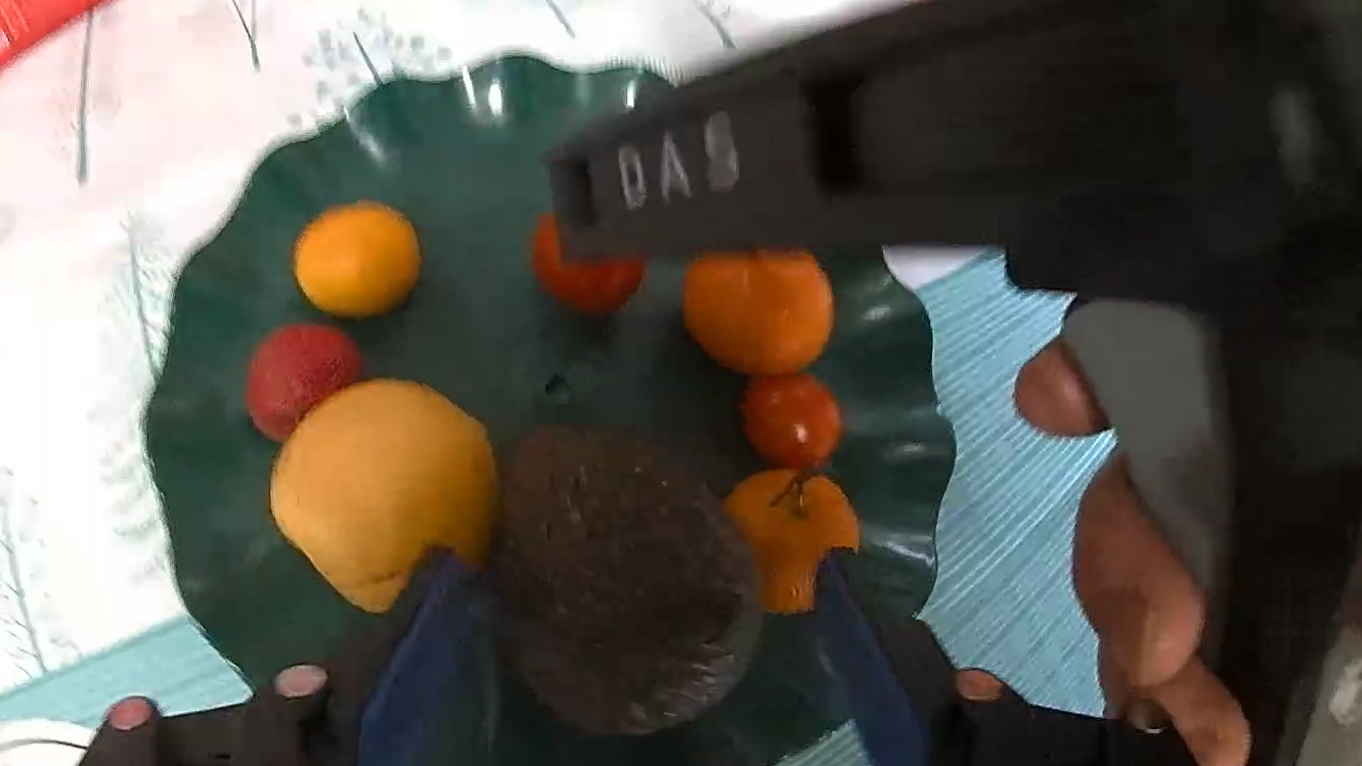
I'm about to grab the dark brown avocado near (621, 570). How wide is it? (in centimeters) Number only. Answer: 5.3
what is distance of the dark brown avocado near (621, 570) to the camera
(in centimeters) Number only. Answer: 11.7
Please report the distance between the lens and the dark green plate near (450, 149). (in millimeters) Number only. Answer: 194
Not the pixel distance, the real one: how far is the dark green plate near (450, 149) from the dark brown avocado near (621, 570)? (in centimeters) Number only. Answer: 15.1
